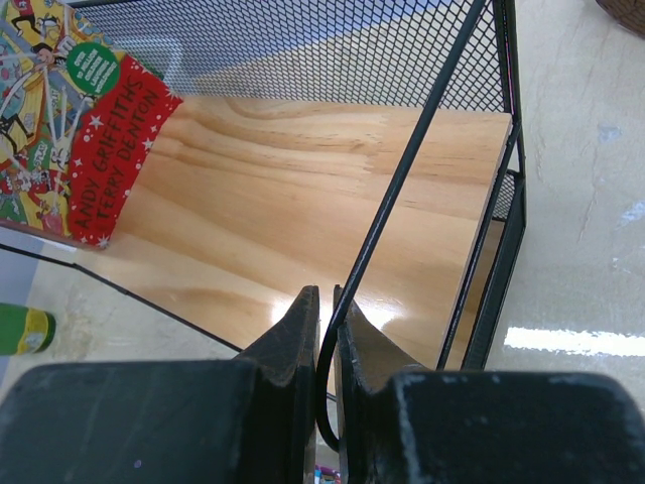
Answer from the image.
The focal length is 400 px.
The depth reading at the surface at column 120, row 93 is 0.258 metres.
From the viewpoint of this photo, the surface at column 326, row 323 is 0.195 metres away.
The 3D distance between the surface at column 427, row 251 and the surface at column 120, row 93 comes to 0.223 metres.
